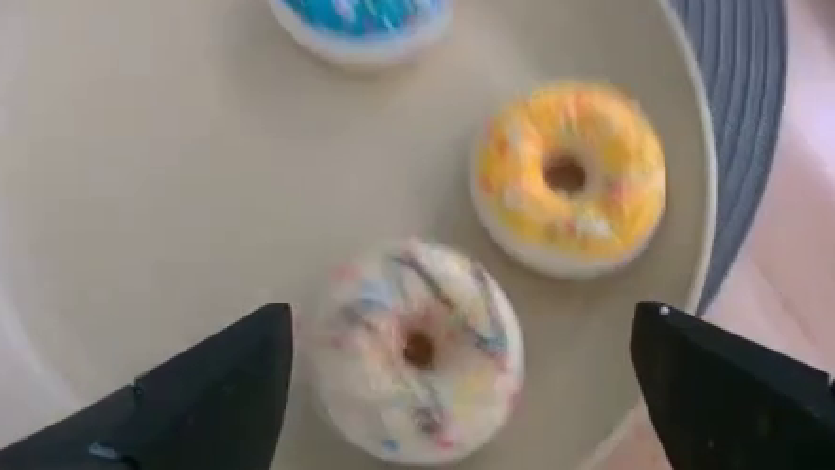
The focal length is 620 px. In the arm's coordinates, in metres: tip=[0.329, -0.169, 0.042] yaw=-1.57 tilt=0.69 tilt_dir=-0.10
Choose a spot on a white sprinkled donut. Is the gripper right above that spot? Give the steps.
White sprinkled donut: pixel (413, 345)
Spot straight below the gripper: (454, 357)
Gap right in the picture: about -0.009 m
Gap up in the picture: about 0.003 m
Picture right, in the arm's axes = (cos(yaw), sin(yaw)) = (cos(-1.57), sin(-1.57)) = (0.001, -1.000)
Picture up, in the arm's axes = (-sin(yaw), cos(yaw)) = (1.000, 0.001)
Move = gap right * picture right + gap up * picture up = -0.009 * (0.001, -1.000) + 0.003 * (1.000, 0.001) = (0.003, 0.009) m
New position = tip + move = (0.329, -0.169) + (0.003, 0.009) = (0.332, -0.160) m
Length of the move = sqrt(0.003^2 + 0.009^2) = 0.009 m
Lined up (within 0.02 m)? 0.009 < 0.02, so yes
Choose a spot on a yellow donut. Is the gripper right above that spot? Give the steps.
Yellow donut: pixel (568, 177)
Spot straight below the gripper: (454, 357)
Gap right in the picture: about 0.031 m
Gap up in the picture: about 0.046 m
Picture right, in the arm's axes = (cos(yaw), sin(yaw)) = (cos(-1.57), sin(-1.57)) = (0.001, -1.000)
Picture up, in the arm's axes = (-sin(yaw), cos(yaw)) = (1.000, 0.001)
Move = gap right * picture right + gap up * picture up = 0.031 * (0.001, -1.000) + 0.046 * (1.000, 0.001) = (0.046, -0.031) m
New position = tip + move = (0.329, -0.169) + (0.046, -0.031) = (0.375, -0.200) m
Length of the move = sqrt(0.046^2 + (-0.031)^2) = 0.055 m
Lined up (within 0.02 m)? 0.055 >= 0.02, so no
